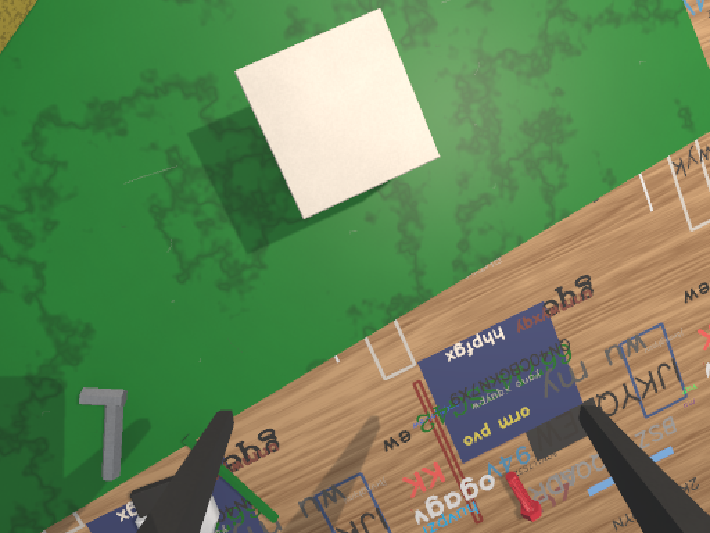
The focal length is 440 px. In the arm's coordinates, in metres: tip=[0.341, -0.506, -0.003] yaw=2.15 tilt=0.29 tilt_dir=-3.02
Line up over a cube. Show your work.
Cube: pixel (339, 113)
Where the gripper would land: (358, 322)
Error right in the image ≈ -0.012 m
Error up in the image ≈ 0.083 m
Image right, in the arm's axes = (cos(yaw), sin(yaw)) = (cos(2.15), sin(2.15)) = (-0.547, 0.837)
Image up, in the arm's axes = (-sin(yaw), cos(yaw)) = (-0.837, -0.547)
Move = error right × image right + error up × image up = -0.012 × (-0.547, 0.837) + 0.083 × (-0.837, -0.547) = (-0.063, -0.055) m
Target = tip + move = (0.341, -0.506) + (-0.063, -0.055) = (0.278, -0.561) m
Length of the move = √((-0.063)² + (-0.055)²) = 0.084 m
Lined up to begin with (within 0.02 m)? 0.084 ≥ 0.02, so no
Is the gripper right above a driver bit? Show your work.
Driver bit: pixel (239, 486)
Where the gripper would land: (358, 322)
Error right in the image ≈ -0.058 m
Error up in the image ≈ -0.073 m
Image right, in the arm's axes = (cos(yaw), sin(yaw)) = (cos(2.15), sin(2.15)) = (-0.547, 0.837)
Image up, in the arm's axes = (-sin(yaw), cos(yaw)) = (-0.837, -0.547)
Move = error right × image right + error up × image up = -0.058 × (-0.547, 0.837) + (-0.073) × (-0.837, -0.547) = (0.093, -0.009) m
Target = tip + move = (0.341, -0.506) + (0.093, -0.009) = (0.434, -0.515) m
Length of the move = √(0.093² + (-0.009)²) = 0.093 m
Lined up (within 0.02 m)? 0.093 ≥ 0.02, so no
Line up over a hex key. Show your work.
Hex key: pixel (111, 425)
Where the gripper would land: (358, 322)
Error right in the image ≈ -0.109 m
Error up in the image ≈ -0.039 m
Image right, in the arm's axes = (cos(yaw), sin(yaw)) = (cos(2.15), sin(2.15)) = (-0.547, 0.837)
Image up, in the arm's axes = (-sin(yaw), cos(yaw)) = (-0.837, -0.547)
Move = error right × image right + error up × image up = -0.109 × (-0.547, 0.837) + (-0.039) × (-0.837, -0.547) = (0.092, -0.070) m
Target = tip + move = (0.341, -0.506) + (0.092, -0.070) = (0.433, -0.576) m
Length of the move = √(0.092² + (-0.070)²) = 0.116 m
Lined up to begin with (within 0.02 m)? 0.116 ≥ 0.02, so no
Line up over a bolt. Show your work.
Bolt: pixel (523, 497)
Where the gripper would land: (358, 322)
Error right in the image ≈ 0.079 m
Error up in the image ≈ -0.091 m
Image right, in the arm's axes = (cos(yaw), sin(yaw)) = (cos(2.15), sin(2.15)) = (-0.547, 0.837)
Image up, in the arm's axes = (-sin(yaw), cos(yaw)) = (-0.837, -0.547)
Move = error right × image right + error up × image up = 0.079 × (-0.547, 0.837) + (-0.091) × (-0.837, -0.547) = (0.033, 0.116) m
Target = tip + move = (0.341, -0.506) + (0.033, 0.116) = (0.374, -0.390) m
Length of the move = √(0.033² + 0.116²) = 0.121 m
Lined up to begin with (within 0.02 m)? 0.121 ≥ 0.02, so no
